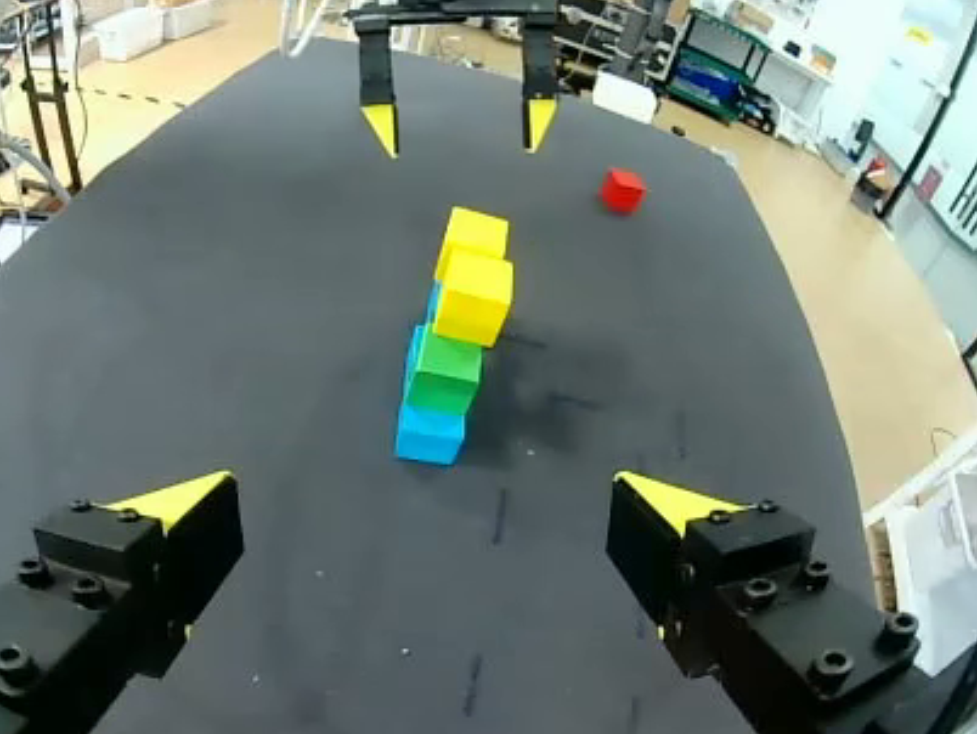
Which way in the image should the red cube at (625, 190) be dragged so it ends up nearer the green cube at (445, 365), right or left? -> left
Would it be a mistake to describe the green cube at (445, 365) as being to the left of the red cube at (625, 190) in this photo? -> no
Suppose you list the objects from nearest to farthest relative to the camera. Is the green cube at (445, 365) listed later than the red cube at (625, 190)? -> no
